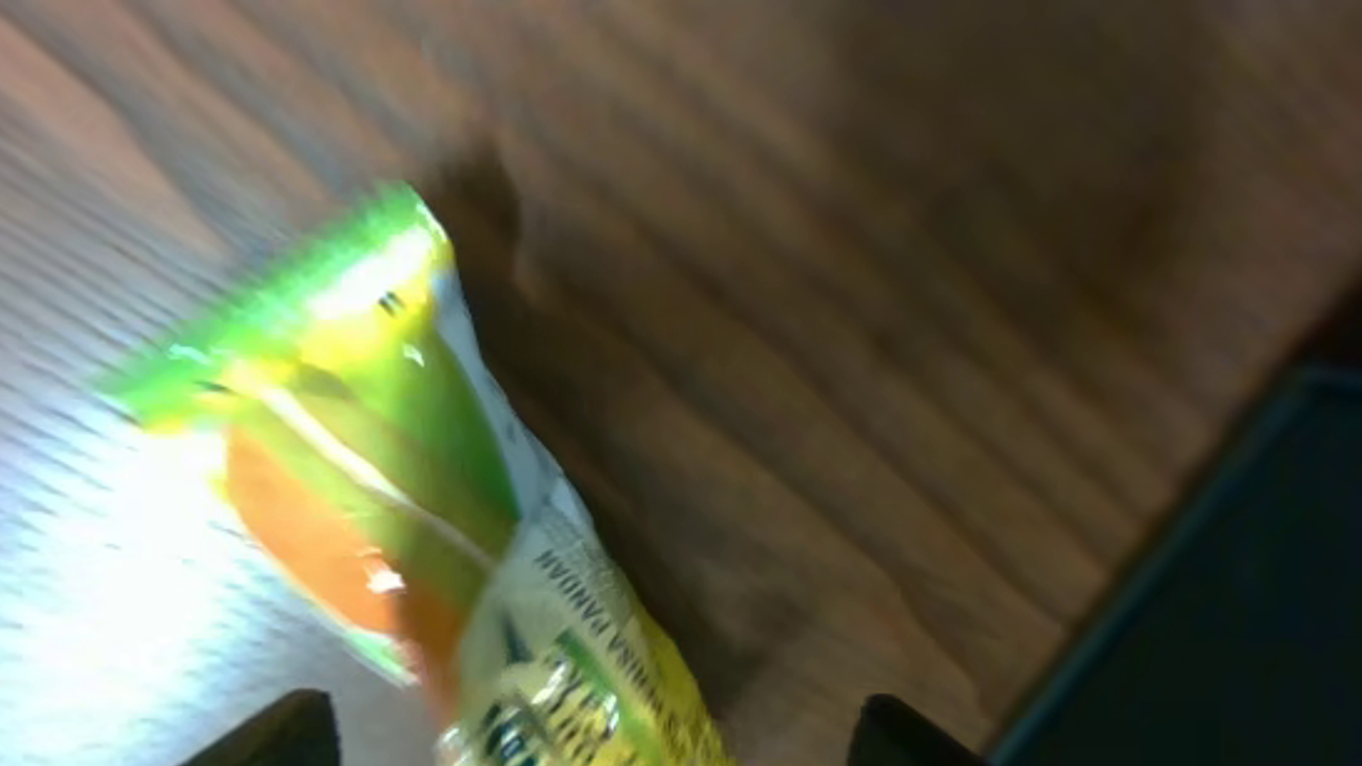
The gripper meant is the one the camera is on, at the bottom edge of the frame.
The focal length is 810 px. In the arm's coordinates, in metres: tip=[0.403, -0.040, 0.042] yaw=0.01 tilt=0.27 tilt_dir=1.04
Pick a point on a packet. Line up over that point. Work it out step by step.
Packet: pixel (328, 400)
Going straight down, the gripper lands at: (558, 644)
Gap right in the image ~ -0.030 m
Gap up in the image ~ 0.036 m
Image right, in the arm's axes = (cos(yaw), sin(yaw)) = (cos(0.01), sin(0.01)) = (1.000, 0.010)
Image up, in the arm's axes = (-sin(yaw), cos(yaw)) = (-0.010, 1.000)
Move = gap right * image right + gap up * image up = -0.030 * (1.000, 0.010) + 0.036 * (-0.010, 1.000) = (-0.030, 0.036) m
New position = tip + move = (0.403, -0.040) + (-0.030, 0.036) = (0.373, -0.004) m
Distance to move = sqrt((-0.030)**2 + 0.036**2) = 0.047 m
Already lined up (within 0.02 m)? 0.047 >= 0.02, so no
